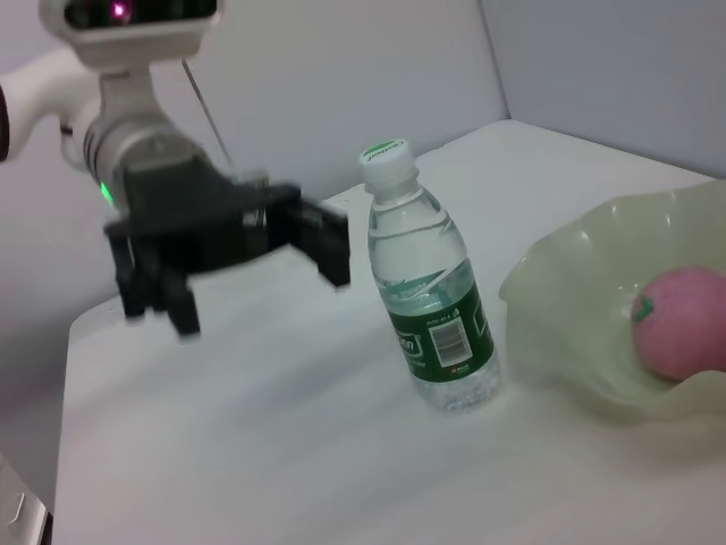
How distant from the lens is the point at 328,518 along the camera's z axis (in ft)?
1.347

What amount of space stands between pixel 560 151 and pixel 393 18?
0.252 metres

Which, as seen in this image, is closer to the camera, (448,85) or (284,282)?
(284,282)

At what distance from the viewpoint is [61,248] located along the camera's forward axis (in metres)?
0.795

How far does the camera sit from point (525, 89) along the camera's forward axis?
826 millimetres

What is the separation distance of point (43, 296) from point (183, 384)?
0.312m

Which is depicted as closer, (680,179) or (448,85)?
(680,179)

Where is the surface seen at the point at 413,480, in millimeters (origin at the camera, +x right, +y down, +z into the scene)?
(26, 124, 414)

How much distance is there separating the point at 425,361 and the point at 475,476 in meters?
0.074

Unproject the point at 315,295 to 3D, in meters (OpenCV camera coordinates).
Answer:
(-0.052, 0.021, 0.657)

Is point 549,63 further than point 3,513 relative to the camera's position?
No

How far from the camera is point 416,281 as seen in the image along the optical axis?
15.91 inches

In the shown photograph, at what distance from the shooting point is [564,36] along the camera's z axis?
2.319ft

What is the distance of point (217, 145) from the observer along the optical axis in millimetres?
820

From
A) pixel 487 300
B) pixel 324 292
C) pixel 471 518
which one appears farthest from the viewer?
pixel 324 292

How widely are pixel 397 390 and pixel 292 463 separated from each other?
90 millimetres

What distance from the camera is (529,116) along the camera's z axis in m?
0.849

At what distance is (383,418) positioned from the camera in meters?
0.471

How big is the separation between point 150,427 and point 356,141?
45.3cm

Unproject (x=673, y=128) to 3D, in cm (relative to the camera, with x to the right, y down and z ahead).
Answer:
(27.2, -13.0, 62.3)

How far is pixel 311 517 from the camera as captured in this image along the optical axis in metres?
0.416

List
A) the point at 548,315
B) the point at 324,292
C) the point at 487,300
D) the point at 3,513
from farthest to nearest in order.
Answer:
the point at 3,513
the point at 324,292
the point at 487,300
the point at 548,315

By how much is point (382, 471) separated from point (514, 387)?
4.06 inches
